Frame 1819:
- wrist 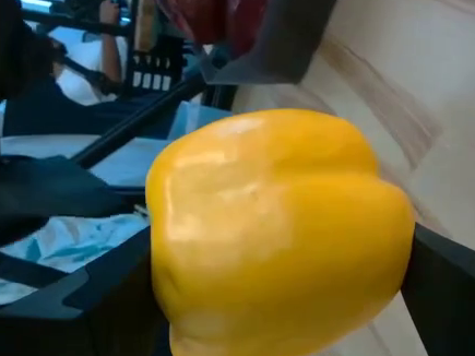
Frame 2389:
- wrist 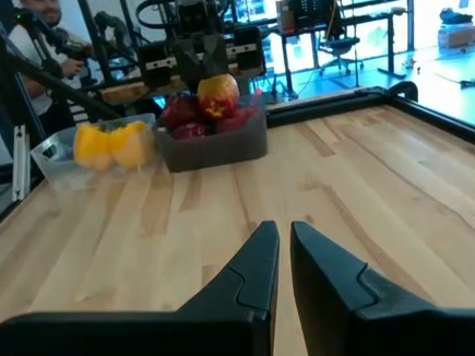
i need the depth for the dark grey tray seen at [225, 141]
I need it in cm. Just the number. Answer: 59.6
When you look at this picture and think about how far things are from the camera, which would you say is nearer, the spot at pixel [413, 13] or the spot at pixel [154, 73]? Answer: spot at pixel [154, 73]
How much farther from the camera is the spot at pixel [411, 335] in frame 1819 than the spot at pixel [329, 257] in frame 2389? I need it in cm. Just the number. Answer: 13.2
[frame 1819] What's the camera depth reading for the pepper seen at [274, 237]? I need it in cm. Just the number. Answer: 8.3
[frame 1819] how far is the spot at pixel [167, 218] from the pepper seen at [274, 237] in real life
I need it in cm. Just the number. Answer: 2.8
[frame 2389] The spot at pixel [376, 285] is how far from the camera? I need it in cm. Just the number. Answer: 6.5
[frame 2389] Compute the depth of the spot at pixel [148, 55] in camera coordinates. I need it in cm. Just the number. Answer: 53.0
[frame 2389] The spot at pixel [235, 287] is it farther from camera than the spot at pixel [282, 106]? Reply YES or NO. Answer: NO
